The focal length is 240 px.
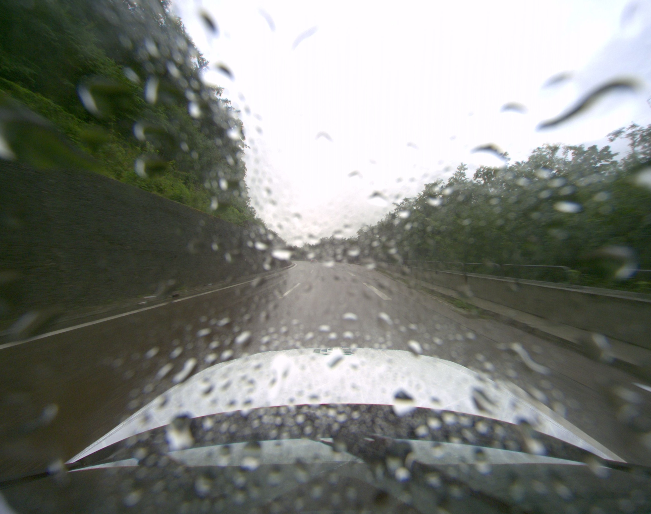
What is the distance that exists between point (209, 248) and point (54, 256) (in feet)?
31.2

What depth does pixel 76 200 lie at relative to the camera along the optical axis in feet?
26.8

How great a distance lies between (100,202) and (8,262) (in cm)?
380

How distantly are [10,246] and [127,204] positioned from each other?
478 centimetres

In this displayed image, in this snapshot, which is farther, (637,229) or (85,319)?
(637,229)

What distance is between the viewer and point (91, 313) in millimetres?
6877

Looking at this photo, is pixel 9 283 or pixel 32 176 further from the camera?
pixel 32 176

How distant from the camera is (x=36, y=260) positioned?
6.59m

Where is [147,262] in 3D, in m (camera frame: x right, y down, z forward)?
(-7.93, 0.31, 10.57)

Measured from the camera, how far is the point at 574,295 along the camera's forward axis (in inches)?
178

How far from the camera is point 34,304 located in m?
6.29

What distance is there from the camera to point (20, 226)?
647 cm

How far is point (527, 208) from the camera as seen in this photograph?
1613 cm

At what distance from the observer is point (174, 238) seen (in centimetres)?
1306

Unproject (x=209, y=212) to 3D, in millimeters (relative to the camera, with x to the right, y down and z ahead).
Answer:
(-9813, -3462, 19776)

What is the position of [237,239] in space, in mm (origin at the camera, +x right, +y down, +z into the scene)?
(-8579, -1453, 22503)

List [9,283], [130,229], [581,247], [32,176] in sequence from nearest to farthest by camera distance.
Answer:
[9,283] < [32,176] < [581,247] < [130,229]

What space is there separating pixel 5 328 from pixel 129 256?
506 cm

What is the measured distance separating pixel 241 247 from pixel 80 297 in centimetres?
1568

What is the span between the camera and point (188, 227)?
48.5 ft

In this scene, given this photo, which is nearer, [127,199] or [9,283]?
[9,283]

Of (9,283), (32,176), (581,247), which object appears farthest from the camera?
(581,247)

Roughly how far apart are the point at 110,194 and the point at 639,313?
14.9 m
